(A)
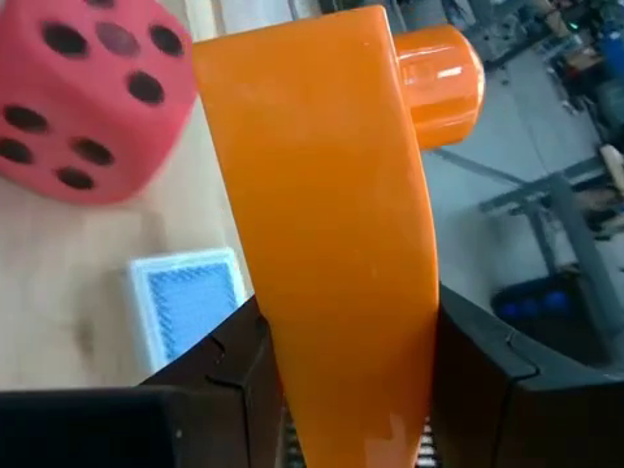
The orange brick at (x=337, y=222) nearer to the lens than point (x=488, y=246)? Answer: yes
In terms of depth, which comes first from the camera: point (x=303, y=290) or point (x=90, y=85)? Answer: point (x=303, y=290)
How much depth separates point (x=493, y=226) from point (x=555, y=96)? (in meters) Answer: approx. 0.678m
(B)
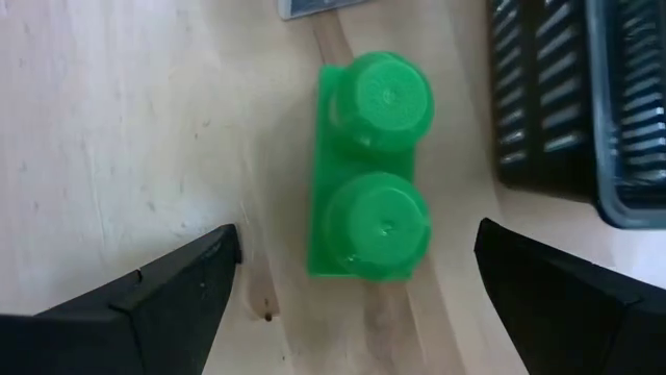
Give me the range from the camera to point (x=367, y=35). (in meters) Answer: approx. 0.129m
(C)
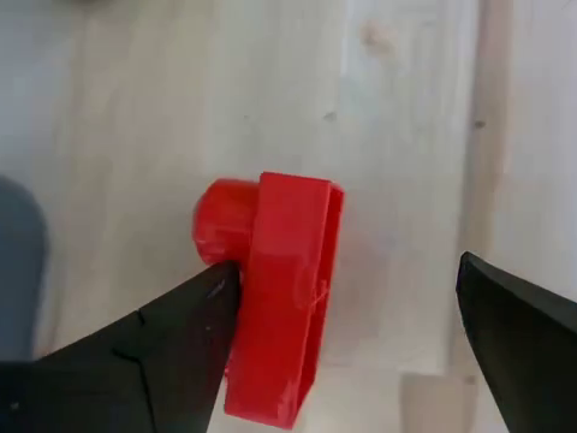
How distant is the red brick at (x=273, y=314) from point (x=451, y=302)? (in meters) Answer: approx. 0.067m
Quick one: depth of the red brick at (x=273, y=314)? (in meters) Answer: approx. 0.098m
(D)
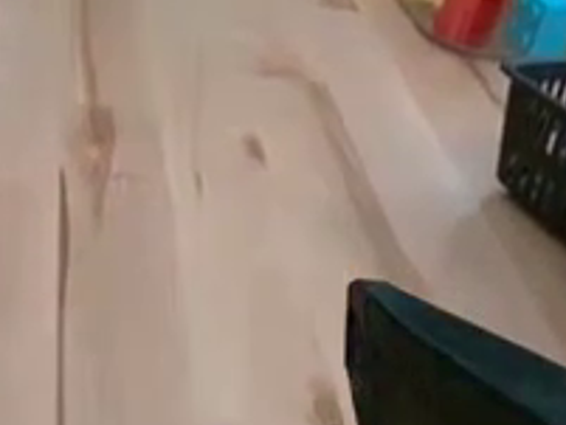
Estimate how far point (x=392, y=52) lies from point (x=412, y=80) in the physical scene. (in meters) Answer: approx. 0.028m
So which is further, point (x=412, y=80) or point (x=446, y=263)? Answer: point (x=412, y=80)
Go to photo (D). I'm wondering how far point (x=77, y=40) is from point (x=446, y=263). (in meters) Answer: approx. 0.208m
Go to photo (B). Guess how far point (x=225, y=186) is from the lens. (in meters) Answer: approx. 0.117m
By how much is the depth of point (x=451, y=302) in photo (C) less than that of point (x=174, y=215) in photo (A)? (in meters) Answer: 0.132m
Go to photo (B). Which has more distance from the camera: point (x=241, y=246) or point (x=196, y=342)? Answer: point (x=241, y=246)
